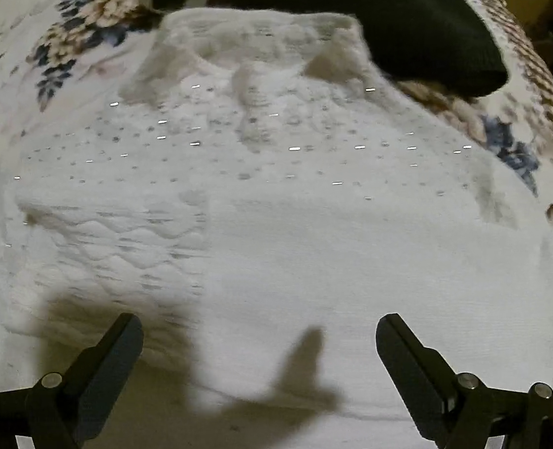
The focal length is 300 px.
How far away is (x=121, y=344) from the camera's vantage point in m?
0.09

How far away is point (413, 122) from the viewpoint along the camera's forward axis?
0.785ft

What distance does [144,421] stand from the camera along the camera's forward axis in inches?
5.79

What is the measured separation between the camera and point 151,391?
0.505 ft

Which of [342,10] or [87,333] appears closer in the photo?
[87,333]

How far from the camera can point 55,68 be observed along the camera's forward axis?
0.674 ft

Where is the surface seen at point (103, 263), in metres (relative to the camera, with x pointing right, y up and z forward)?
(-0.105, -0.023, 0.162)

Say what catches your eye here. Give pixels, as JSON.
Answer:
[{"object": "white knit sweater", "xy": [260, 203]}]

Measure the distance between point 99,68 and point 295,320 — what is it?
0.26 metres

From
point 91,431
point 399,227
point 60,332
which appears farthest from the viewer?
point 399,227

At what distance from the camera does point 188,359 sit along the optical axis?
158mm

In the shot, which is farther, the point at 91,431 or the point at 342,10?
the point at 342,10

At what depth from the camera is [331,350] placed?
16.6cm

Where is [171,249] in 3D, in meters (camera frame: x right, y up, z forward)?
(-0.062, -0.014, 0.171)

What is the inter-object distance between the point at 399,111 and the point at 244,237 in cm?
17.7

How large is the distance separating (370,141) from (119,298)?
0.683ft

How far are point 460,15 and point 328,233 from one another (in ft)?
0.95

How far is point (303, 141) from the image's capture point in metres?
0.21
